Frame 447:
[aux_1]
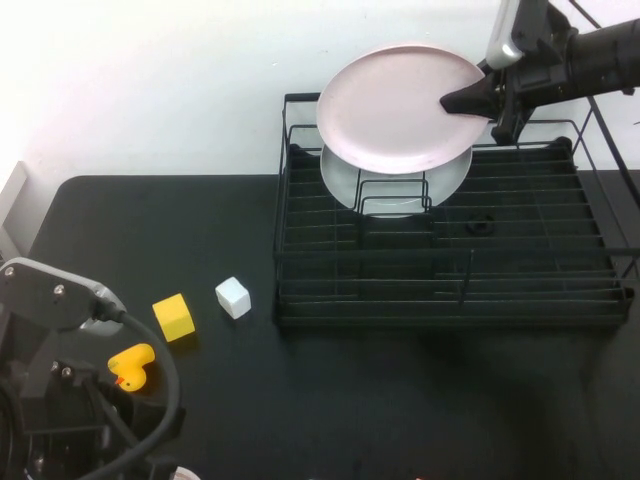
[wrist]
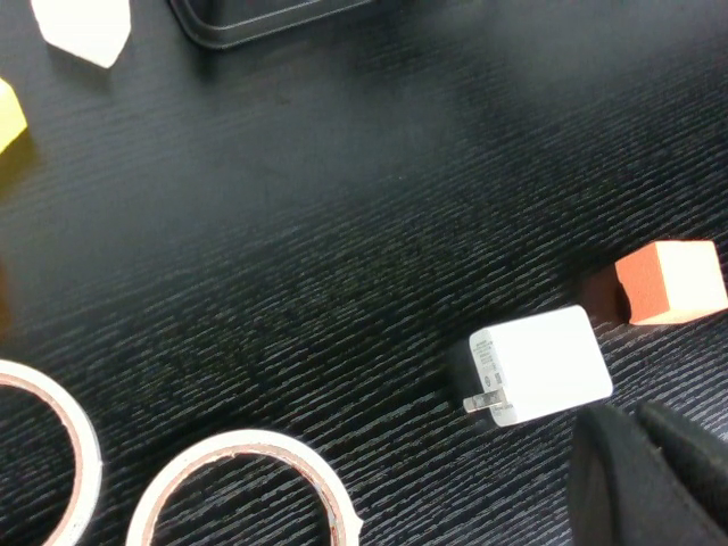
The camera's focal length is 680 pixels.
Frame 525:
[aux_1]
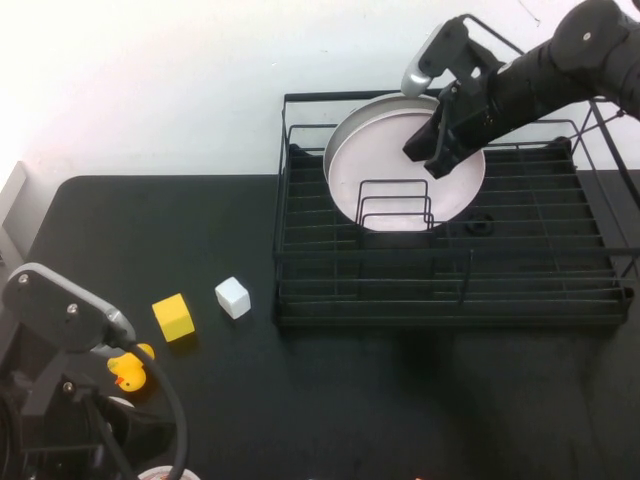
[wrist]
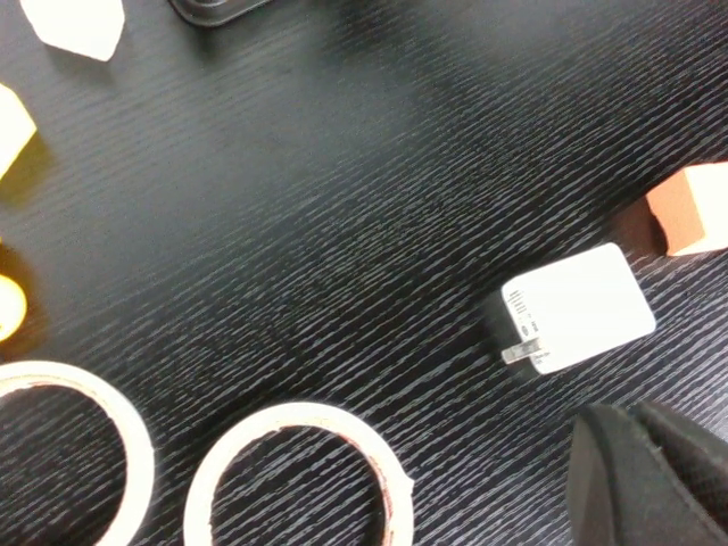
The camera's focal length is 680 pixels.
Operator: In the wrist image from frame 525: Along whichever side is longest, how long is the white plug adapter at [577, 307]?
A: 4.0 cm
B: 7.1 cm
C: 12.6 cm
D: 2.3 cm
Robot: B
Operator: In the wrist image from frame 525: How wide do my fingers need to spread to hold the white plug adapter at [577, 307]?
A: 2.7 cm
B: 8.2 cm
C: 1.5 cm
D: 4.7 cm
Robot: D
